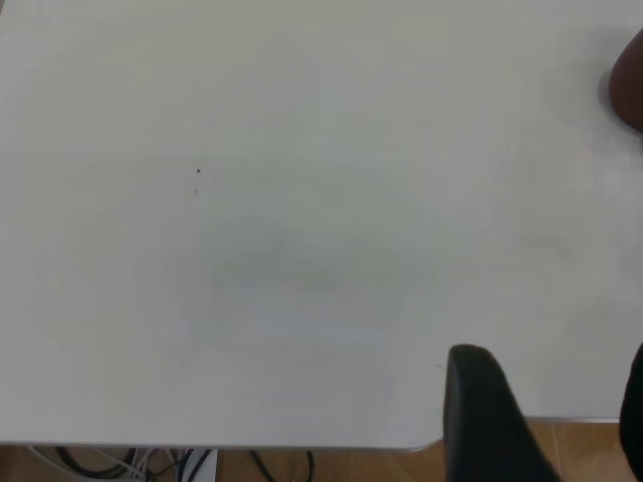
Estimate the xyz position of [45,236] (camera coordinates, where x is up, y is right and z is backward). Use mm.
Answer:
(10, -237, -520)

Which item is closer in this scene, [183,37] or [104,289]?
[104,289]

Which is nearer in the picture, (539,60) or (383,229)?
(383,229)

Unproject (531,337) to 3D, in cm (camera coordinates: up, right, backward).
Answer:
(-7.2, 16.2, -49.4)

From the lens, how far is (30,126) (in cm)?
56.5

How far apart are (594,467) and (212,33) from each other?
1.25 m

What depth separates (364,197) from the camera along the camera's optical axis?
54.3cm

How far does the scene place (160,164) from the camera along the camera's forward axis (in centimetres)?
55.2

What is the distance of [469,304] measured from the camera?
0.50 metres

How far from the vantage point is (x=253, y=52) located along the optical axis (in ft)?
1.99

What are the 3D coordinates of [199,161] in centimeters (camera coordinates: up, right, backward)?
(7.9, -11.6, -55.4)

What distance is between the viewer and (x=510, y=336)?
0.49 meters

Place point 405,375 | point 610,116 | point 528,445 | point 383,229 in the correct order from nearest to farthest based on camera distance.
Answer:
1. point 528,445
2. point 405,375
3. point 383,229
4. point 610,116

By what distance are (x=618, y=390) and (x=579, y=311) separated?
0.216 ft

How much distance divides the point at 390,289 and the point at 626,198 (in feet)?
0.75

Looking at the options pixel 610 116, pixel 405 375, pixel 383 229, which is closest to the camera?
pixel 405 375

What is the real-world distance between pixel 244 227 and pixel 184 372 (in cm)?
13.1

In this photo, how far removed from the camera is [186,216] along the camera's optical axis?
1.742ft

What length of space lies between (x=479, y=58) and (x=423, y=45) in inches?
2.23

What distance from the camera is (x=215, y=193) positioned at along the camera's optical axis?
1.775 feet

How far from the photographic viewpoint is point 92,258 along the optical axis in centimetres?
51.3

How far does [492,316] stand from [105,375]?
0.31 m

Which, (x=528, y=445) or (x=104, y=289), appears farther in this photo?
(x=104, y=289)
